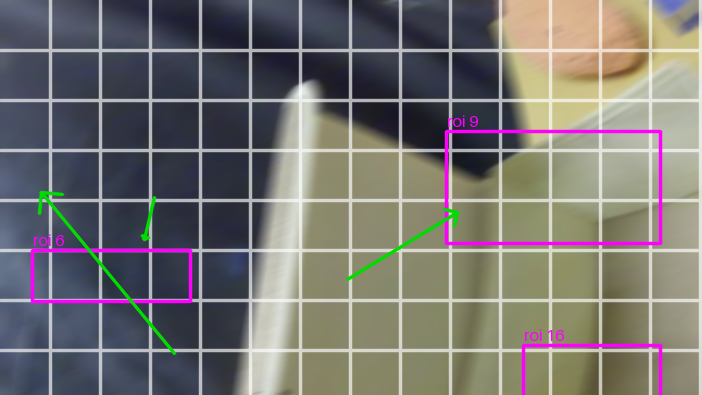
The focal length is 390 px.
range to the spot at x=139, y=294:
16.9 in.
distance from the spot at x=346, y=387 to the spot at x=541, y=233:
7.2 in.
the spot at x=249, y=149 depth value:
21.1 in.
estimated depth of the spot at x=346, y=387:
6.5 in.
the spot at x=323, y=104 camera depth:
23.6 in.
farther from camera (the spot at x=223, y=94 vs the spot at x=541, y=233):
The spot at x=223, y=94.
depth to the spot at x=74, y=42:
19.8 in.
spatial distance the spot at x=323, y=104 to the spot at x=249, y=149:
5.9 in.
